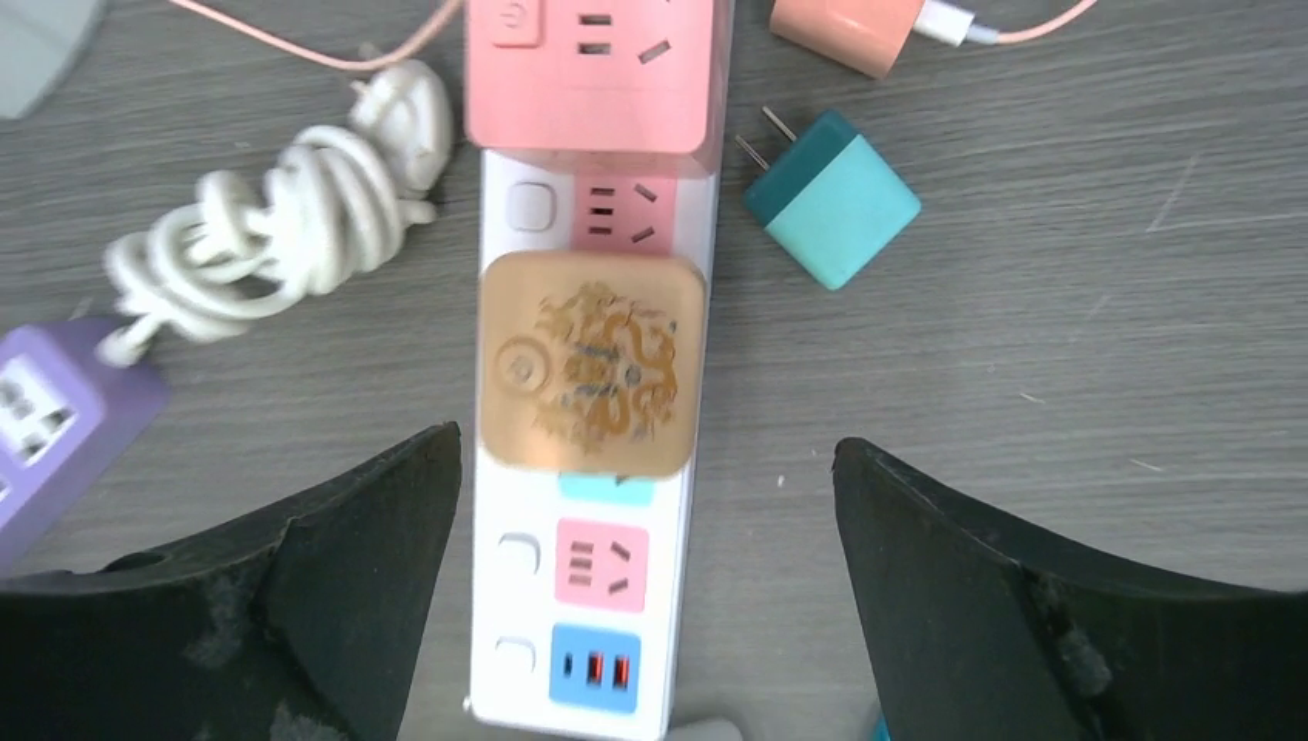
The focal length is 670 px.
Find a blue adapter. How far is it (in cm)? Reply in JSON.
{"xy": [833, 204], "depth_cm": 21.3}
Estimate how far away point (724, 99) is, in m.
0.225
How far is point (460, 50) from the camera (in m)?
0.246
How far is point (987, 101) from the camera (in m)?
0.227
